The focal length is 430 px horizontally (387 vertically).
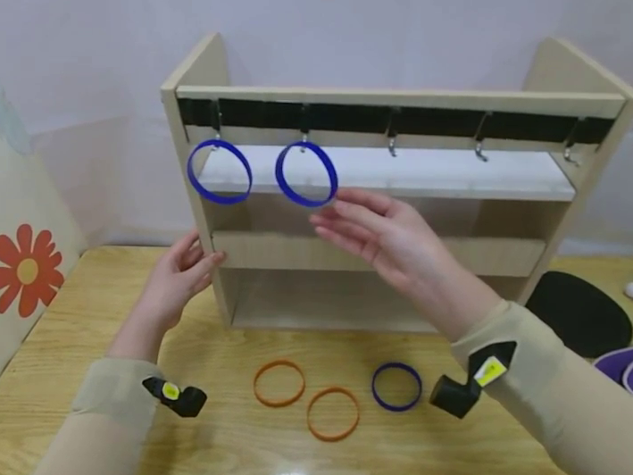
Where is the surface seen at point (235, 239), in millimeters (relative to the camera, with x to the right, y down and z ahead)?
(-98, 3, 527)

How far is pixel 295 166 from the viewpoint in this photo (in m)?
0.451

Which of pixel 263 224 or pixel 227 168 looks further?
pixel 263 224

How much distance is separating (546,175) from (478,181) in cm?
9.3

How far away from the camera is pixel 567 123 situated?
38.6 cm

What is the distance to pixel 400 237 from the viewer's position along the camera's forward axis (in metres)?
0.376

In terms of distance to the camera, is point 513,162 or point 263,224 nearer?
point 513,162

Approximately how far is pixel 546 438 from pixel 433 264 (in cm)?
16.4

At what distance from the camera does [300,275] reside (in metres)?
0.700

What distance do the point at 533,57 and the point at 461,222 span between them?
0.292 m

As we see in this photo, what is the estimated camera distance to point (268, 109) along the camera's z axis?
377mm

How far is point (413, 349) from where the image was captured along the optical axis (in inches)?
24.27

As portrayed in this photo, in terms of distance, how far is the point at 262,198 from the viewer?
27.81 inches

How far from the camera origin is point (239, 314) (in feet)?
2.145

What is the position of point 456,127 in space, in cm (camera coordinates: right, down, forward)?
(12.6, -10.9, 39.2)

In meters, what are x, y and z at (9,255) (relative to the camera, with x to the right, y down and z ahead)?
(-0.419, 0.027, 0.589)

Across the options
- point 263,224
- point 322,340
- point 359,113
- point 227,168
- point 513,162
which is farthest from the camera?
point 263,224

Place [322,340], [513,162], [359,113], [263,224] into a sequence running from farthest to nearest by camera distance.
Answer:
[263,224] > [322,340] > [513,162] > [359,113]

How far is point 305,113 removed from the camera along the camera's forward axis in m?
0.382

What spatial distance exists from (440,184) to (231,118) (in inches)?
8.73

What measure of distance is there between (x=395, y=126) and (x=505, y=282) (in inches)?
11.23

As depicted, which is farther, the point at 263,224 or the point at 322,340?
the point at 263,224

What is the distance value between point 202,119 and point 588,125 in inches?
13.59
